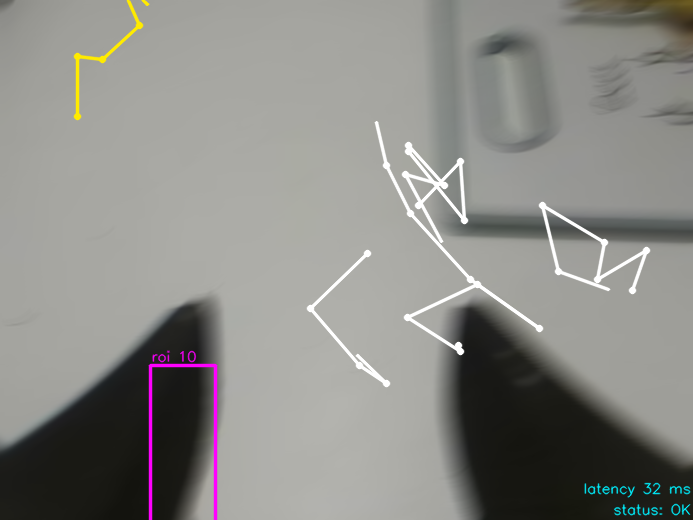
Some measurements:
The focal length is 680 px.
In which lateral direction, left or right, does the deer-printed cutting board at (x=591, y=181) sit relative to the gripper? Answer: Looks like right.
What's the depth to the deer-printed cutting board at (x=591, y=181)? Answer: It's about 406 millimeters away.
